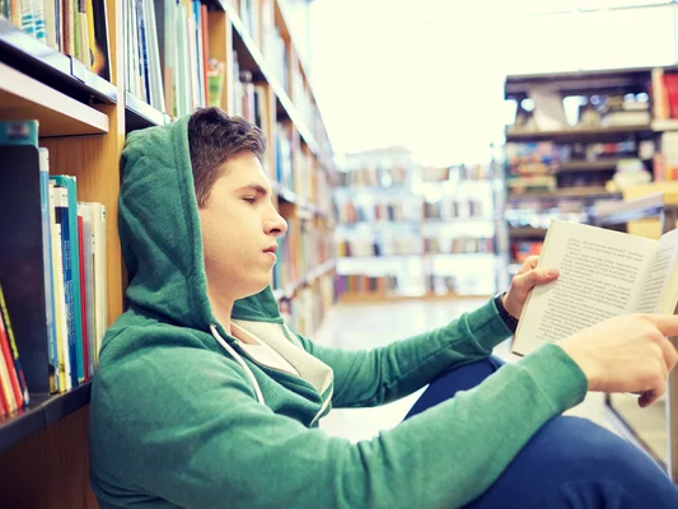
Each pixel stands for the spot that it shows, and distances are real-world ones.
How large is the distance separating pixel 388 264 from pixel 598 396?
4.43 metres

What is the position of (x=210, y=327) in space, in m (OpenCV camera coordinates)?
(-0.18, 0.10, 0.83)

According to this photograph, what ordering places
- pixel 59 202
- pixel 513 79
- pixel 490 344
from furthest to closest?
pixel 513 79 > pixel 490 344 > pixel 59 202

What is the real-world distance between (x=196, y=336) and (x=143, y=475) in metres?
0.19

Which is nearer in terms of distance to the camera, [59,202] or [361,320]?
[59,202]

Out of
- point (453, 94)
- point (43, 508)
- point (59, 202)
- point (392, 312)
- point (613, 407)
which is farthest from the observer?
point (453, 94)

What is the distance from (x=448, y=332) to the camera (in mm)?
1128

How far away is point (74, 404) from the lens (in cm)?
73

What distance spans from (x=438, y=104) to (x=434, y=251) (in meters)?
1.71

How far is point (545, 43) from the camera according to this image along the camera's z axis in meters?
6.50

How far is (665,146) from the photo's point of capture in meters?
4.38

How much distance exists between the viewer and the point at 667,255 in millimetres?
911

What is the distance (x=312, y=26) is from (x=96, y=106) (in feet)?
19.7

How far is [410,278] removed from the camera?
694 cm

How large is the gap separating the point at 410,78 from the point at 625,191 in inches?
181

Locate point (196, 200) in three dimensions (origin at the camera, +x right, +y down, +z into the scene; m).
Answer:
(-0.21, -0.08, 0.85)

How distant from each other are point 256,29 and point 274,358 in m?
1.62

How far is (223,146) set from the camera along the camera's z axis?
0.92m

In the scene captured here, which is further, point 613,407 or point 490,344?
point 613,407

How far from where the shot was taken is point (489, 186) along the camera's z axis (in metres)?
6.74

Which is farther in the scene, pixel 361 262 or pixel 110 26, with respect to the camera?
pixel 361 262

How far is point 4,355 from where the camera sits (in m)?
0.61

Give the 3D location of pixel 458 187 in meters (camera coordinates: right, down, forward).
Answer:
(1.39, -0.77, 6.80)
